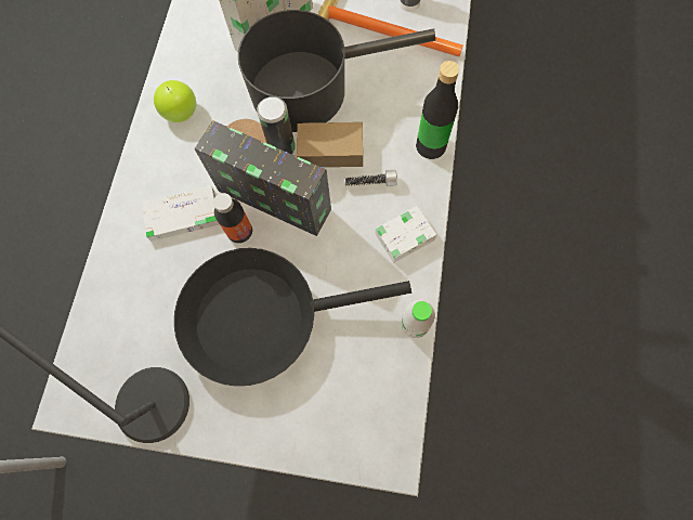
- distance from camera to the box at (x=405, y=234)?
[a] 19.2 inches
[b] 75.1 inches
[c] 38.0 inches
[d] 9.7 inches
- [c]
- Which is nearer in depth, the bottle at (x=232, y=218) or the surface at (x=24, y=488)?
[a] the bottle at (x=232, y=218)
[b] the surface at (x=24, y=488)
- [a]
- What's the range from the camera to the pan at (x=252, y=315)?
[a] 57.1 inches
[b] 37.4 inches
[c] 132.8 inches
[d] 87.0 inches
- [b]
